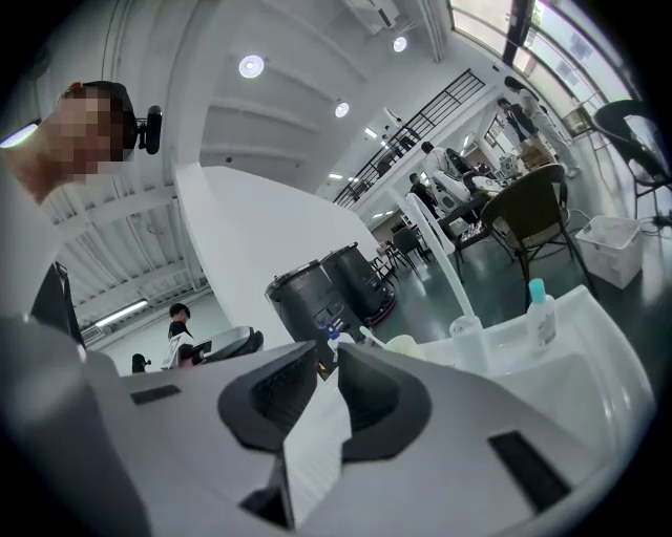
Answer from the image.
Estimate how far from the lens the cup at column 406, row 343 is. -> 1 foot
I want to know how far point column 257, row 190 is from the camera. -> 9 feet
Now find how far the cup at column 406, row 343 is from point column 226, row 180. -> 11 feet
